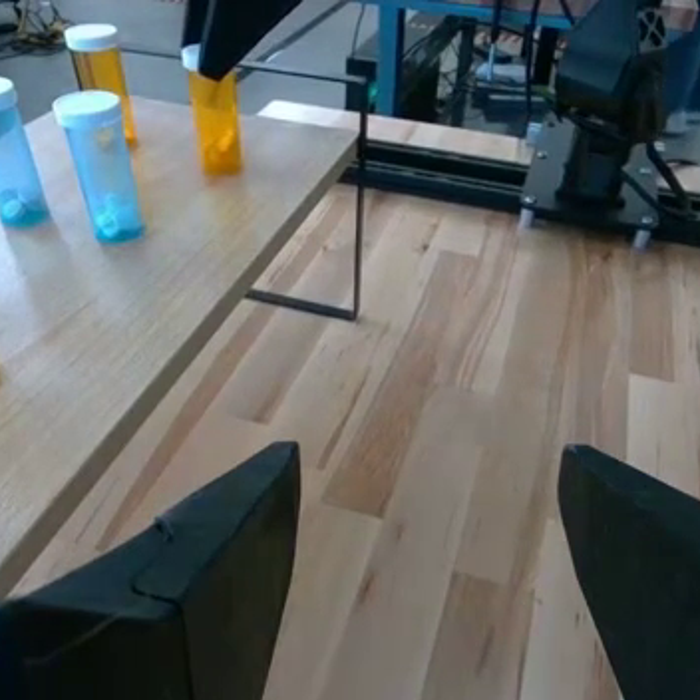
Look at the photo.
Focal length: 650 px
### How far off are the gripper fingertips from the yellow bottle seen at column 90, row 38?
0.337 meters

